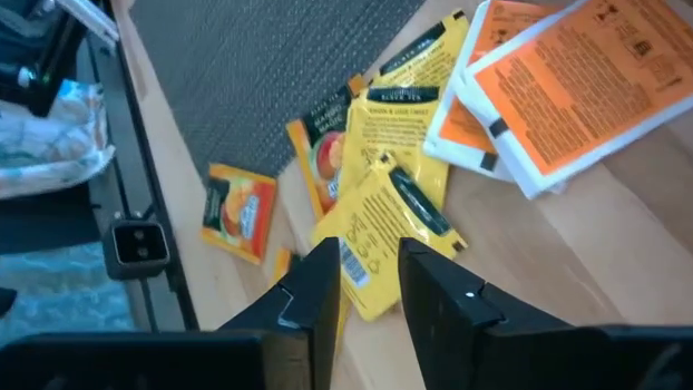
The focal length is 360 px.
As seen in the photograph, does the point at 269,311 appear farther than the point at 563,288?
No

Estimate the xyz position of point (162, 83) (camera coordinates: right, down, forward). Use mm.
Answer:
(-199, -121, 387)

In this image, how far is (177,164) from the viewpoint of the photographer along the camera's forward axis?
1.161 ft

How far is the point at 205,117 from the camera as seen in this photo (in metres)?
0.33

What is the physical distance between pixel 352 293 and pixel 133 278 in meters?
0.21

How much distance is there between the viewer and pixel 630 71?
14.2 cm

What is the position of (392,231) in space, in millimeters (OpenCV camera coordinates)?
(25, 19, 195)

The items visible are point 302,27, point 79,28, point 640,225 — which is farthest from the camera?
point 79,28

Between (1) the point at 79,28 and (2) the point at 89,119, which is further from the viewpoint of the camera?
(2) the point at 89,119

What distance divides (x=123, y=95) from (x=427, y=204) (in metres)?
0.43

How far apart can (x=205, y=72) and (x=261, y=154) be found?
0.12 metres

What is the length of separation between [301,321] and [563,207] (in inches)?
5.69

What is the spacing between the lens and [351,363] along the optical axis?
0.22 metres

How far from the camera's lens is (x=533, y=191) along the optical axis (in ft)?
0.51

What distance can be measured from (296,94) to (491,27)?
0.451 ft

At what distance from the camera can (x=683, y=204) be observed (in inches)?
5.42

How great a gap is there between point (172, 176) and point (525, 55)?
1.059 ft

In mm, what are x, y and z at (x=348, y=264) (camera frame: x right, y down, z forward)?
(1, 40, 211)

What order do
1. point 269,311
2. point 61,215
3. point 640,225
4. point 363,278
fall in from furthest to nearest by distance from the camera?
point 61,215
point 363,278
point 640,225
point 269,311

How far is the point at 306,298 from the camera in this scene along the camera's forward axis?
6.8 cm

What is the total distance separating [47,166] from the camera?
7.490 ft

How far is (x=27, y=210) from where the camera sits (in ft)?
7.04

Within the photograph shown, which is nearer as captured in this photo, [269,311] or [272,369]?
[272,369]
